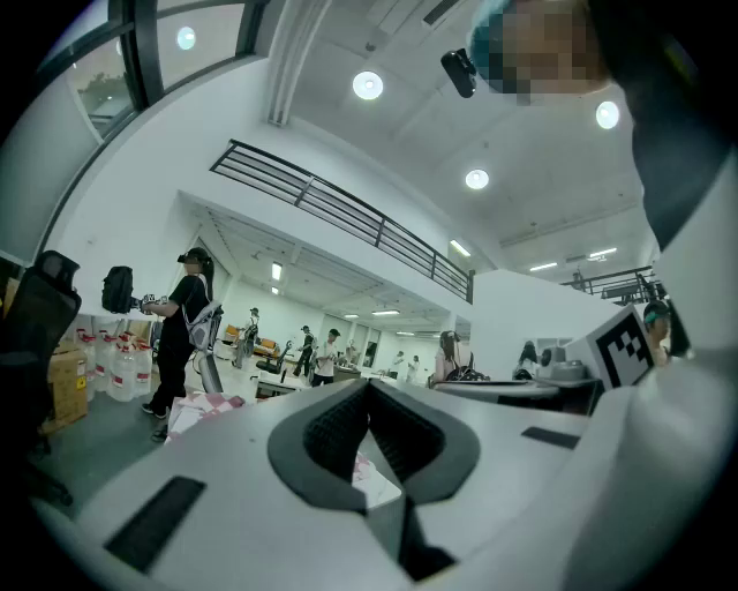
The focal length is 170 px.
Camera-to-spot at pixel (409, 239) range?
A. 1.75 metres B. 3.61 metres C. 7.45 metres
B
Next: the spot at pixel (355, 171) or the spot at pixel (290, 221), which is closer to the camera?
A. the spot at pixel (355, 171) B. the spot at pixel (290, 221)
B
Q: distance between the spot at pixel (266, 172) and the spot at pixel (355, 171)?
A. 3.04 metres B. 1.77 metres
B
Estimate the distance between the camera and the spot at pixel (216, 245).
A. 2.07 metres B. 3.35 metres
B
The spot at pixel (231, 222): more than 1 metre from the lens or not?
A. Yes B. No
A
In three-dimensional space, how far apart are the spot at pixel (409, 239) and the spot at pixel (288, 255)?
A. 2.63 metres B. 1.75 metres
A
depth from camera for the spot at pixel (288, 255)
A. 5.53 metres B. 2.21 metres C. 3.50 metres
C
